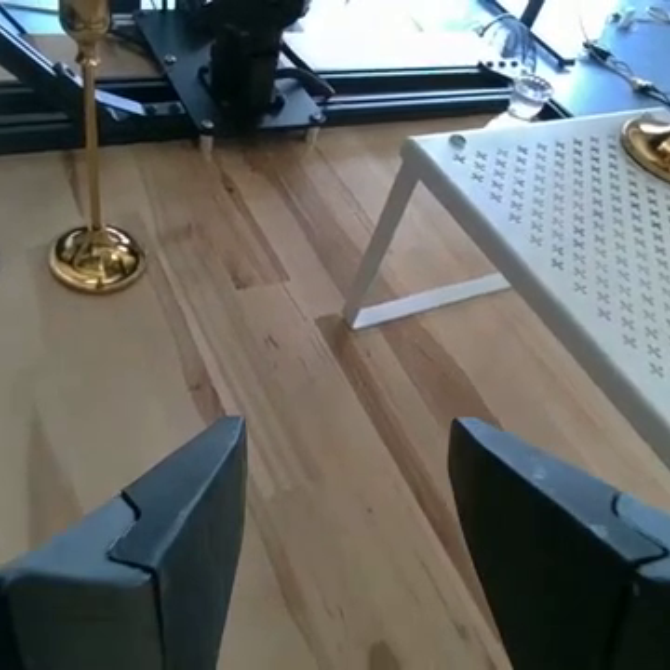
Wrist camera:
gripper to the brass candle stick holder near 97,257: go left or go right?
Left
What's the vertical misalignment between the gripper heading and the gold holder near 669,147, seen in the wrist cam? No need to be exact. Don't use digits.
Up four centimetres
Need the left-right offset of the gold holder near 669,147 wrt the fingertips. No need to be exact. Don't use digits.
Right twenty-one centimetres
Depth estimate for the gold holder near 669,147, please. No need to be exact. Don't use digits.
Thirty-six centimetres
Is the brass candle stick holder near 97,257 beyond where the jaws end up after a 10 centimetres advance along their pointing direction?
Yes
